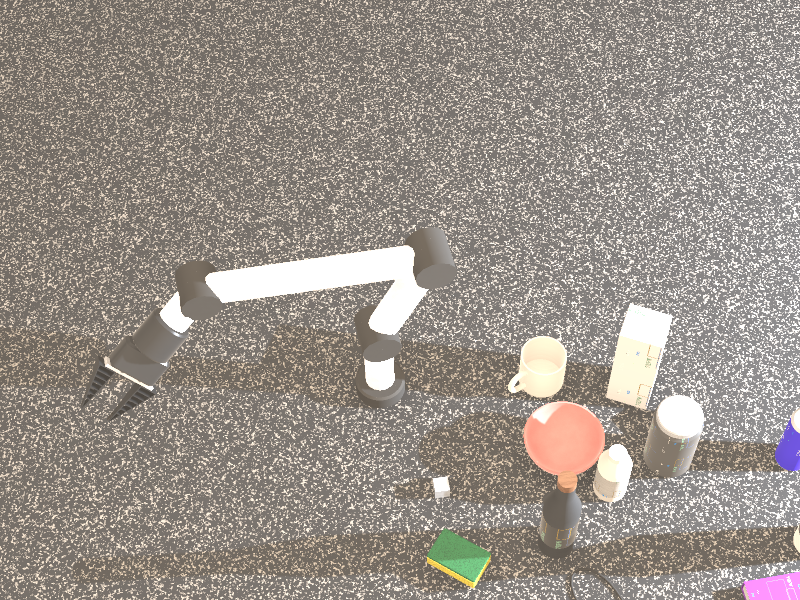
<question>How far from point 637,399 is the cube seen at 441,487?
(A) 0.38 metres (B) 0.23 metres</question>
<answer>A</answer>
<question>Please report the distance between the lens and the bottle seen at 560,517.
(A) 2.14 metres (B) 4.52 metres</question>
<answer>A</answer>
<question>depth of the cube seen at 441,487
(A) 2.31 metres (B) 1.14 metres</question>
<answer>A</answer>
<question>What is the Euclidean distance between the mug seen at 540,367 and the bottle seen at 560,517?
(A) 0.68 metres (B) 0.39 metres (C) 0.13 metres (D) 0.22 metres</question>
<answer>B</answer>
<question>what depth is point 453,569 at
(A) 3.69 metres (B) 1.34 metres (C) 0.80 metres (D) 2.22 metres</question>
<answer>D</answer>
<question>Where along the depth axis is the mug seen at 540,367, counting from the camera?
(A) 4.13 metres (B) 6.93 metres (C) 2.46 metres</question>
<answer>C</answer>
<question>Could you estimate how far point 384,323 is from the camera?
(A) 2.24 metres (B) 1.51 metres</question>
<answer>A</answer>
